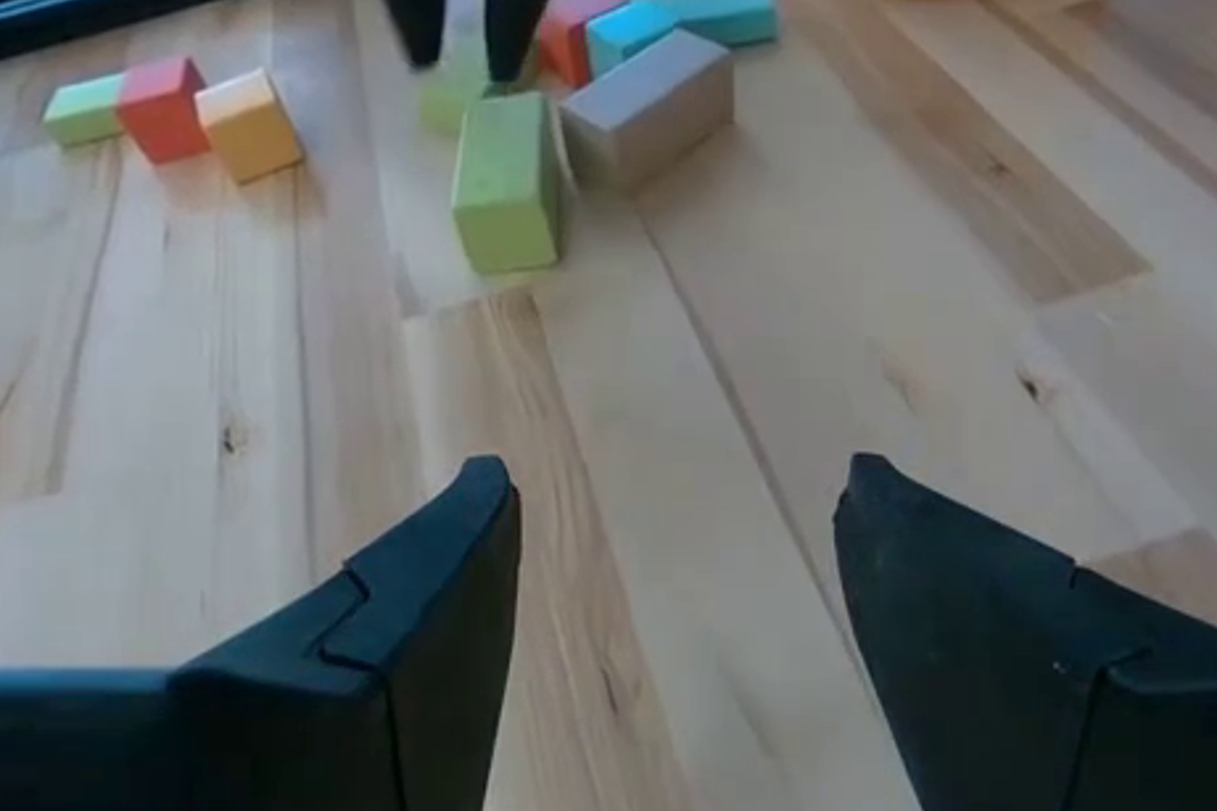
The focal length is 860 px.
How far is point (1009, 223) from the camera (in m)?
0.272
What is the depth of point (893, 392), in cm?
23.7
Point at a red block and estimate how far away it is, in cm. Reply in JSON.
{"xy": [574, 30], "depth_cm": 33.7}
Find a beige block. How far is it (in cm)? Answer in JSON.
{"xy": [645, 109], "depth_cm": 29.9}
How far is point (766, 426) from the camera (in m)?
0.236
